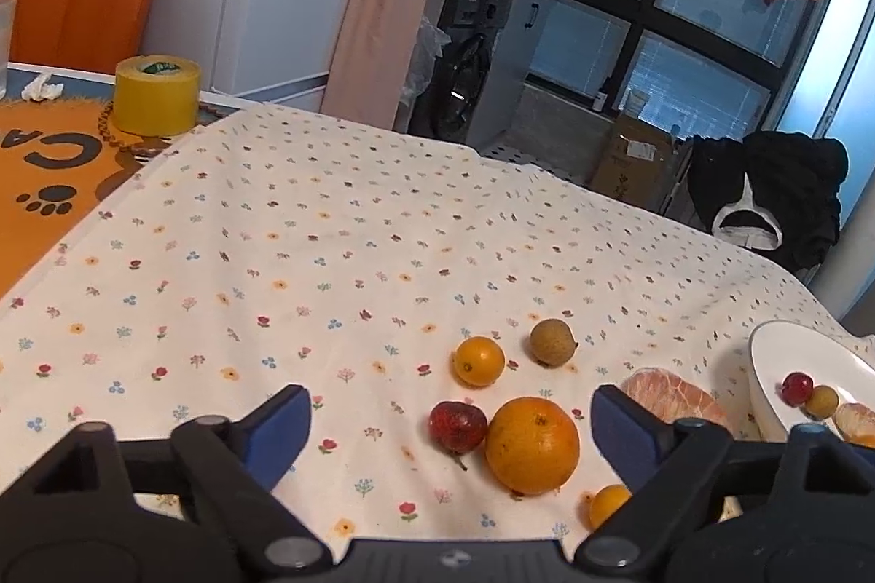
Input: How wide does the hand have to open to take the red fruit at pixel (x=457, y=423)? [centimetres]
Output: 2.6cm.
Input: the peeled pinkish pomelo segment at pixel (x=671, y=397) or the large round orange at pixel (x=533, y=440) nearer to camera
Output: The large round orange.
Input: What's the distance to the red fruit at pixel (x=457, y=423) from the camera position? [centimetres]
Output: 22.8cm.
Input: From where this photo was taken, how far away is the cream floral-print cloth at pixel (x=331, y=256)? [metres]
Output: 0.328m.
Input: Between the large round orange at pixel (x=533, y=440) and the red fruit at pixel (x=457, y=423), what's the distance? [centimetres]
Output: 3.4cm.
